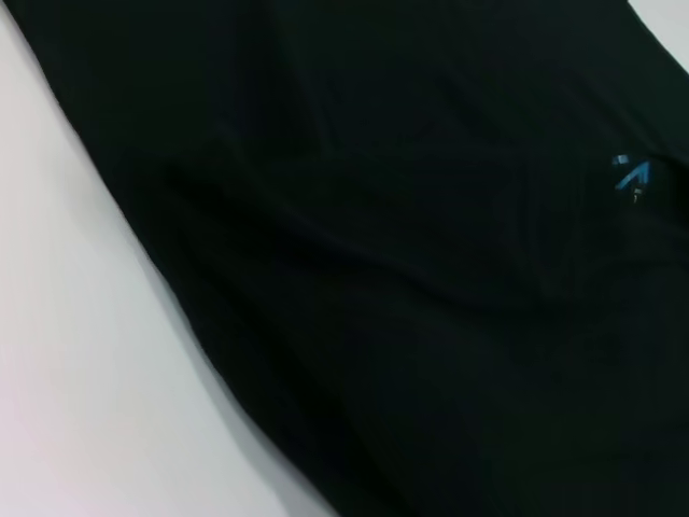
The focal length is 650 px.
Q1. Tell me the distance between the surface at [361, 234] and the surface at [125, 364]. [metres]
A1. 0.11 meters

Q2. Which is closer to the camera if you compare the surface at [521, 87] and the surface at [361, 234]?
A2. the surface at [361, 234]

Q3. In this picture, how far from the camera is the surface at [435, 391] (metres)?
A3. 0.25 meters

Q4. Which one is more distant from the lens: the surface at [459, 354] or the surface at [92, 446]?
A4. the surface at [459, 354]

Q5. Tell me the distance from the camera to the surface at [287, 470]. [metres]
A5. 0.21 meters

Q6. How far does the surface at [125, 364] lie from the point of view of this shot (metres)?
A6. 0.21 meters

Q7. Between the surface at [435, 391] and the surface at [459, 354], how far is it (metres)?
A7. 0.02 meters

